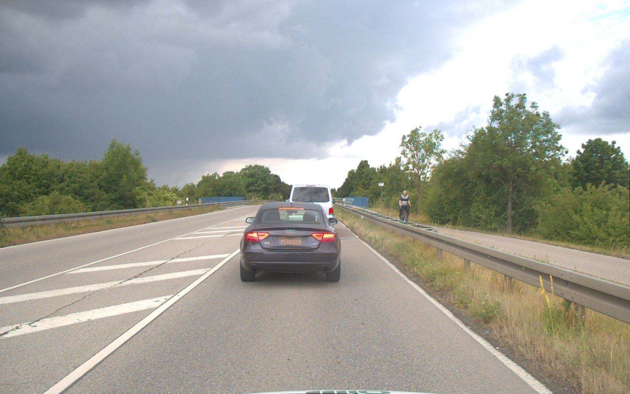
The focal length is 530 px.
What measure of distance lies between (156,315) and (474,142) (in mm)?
20130

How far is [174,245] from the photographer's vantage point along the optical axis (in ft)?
53.3

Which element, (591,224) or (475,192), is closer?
(591,224)

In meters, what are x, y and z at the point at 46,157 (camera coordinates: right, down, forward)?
(-19.32, -2.48, 37.39)

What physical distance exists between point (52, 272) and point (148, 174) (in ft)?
120

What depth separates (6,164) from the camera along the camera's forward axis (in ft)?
111

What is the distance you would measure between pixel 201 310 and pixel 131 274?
3.75 metres

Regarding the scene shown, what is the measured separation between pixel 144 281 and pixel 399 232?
1041 cm

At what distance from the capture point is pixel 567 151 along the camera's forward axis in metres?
22.7

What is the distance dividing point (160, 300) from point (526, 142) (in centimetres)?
1794

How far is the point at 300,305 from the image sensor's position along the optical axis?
826 cm

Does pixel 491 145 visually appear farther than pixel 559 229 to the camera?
Yes

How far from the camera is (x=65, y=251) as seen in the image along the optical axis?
47.9 ft

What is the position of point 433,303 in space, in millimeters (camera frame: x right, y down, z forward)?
(1645, 1517, 7687)

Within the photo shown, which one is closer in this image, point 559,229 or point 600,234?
point 600,234

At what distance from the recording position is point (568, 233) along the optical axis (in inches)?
764

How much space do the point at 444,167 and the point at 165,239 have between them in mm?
15229

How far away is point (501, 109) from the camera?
2301cm

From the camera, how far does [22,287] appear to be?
8708 mm

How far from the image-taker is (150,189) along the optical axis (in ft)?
153

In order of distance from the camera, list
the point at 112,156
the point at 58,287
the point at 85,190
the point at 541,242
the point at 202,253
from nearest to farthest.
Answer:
1. the point at 58,287
2. the point at 202,253
3. the point at 541,242
4. the point at 85,190
5. the point at 112,156

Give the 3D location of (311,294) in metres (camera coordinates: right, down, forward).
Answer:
(-0.14, 1.52, 8.41)

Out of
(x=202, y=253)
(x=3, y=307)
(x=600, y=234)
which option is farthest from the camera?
(x=600, y=234)
